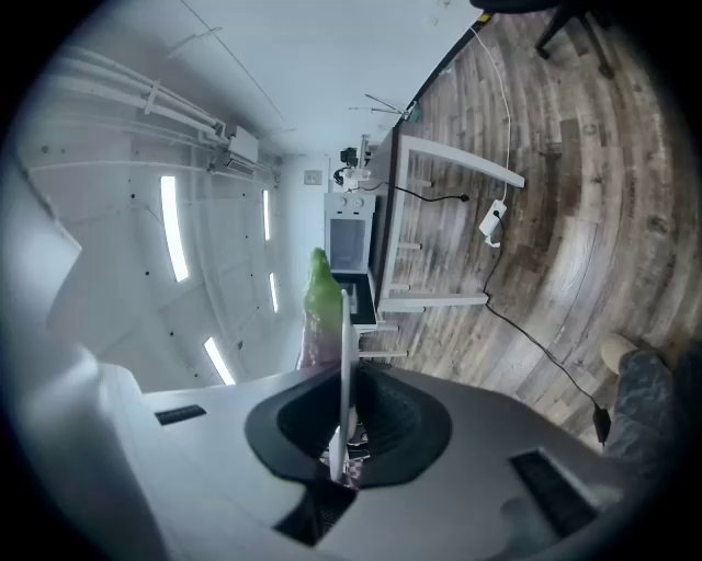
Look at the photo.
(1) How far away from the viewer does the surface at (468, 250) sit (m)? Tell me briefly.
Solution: 1.08 m from the camera.
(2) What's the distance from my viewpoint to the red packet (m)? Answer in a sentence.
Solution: I can't find the red packet in this picture.
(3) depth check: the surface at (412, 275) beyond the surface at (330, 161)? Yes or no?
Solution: No
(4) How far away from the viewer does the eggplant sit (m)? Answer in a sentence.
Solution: The depth is 0.11 m.
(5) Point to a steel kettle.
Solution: I can't tell, because I don't see any steel kettle.
